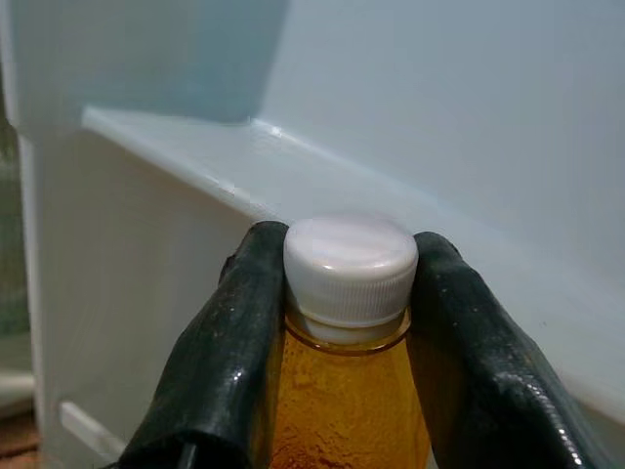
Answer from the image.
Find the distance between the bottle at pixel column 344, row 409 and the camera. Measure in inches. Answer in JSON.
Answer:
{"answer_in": 3.4}
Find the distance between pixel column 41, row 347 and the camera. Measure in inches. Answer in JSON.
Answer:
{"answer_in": 9.3}
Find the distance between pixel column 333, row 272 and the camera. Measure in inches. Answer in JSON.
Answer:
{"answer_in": 2.9}
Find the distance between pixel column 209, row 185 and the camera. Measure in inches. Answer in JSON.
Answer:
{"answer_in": 5.7}
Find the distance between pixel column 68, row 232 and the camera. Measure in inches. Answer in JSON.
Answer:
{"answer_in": 7.9}
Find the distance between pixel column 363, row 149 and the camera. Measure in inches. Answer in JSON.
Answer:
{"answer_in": 6.9}
